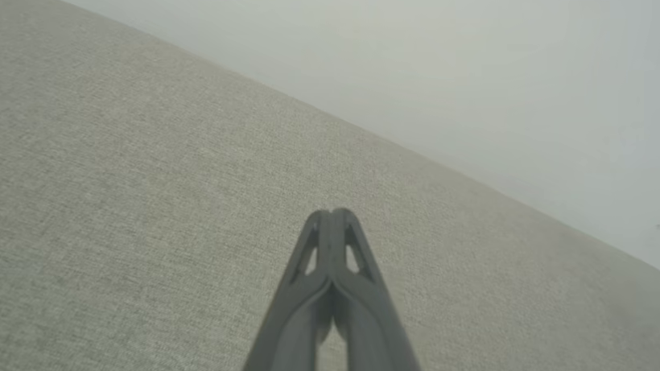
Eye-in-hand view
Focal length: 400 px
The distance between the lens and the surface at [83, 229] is 21.0cm.
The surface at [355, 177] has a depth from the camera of 35.9cm.
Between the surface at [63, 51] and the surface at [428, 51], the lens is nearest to the surface at [63, 51].
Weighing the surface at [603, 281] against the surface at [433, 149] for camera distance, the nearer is the surface at [603, 281].
